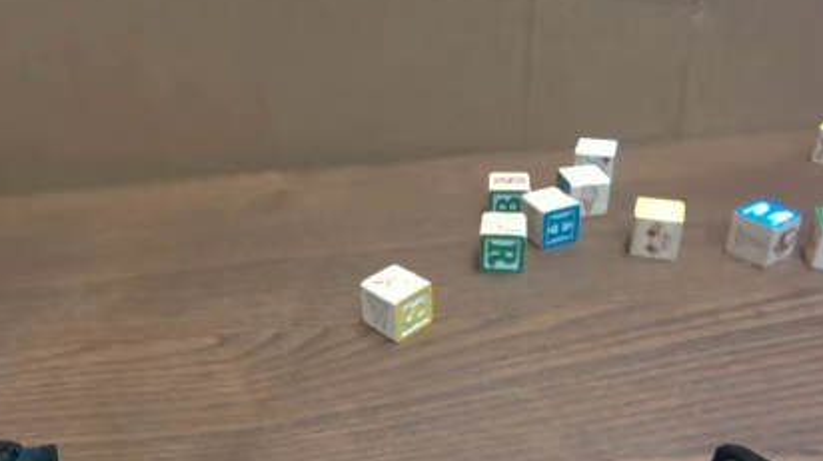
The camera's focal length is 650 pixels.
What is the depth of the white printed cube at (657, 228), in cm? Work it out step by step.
Real size ≈ 3.9 cm
Opposite edges: (653, 258), (661, 200)
Size in the image = √((661 − 653)² + (258 − 200)²) = 59 px
Distance from the camera = focal length × real size / size in the image = 650 × 3.9 / 59 = 43.0 cm
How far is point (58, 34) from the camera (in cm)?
59.1
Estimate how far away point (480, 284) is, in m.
0.432
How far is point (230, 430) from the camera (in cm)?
33.5
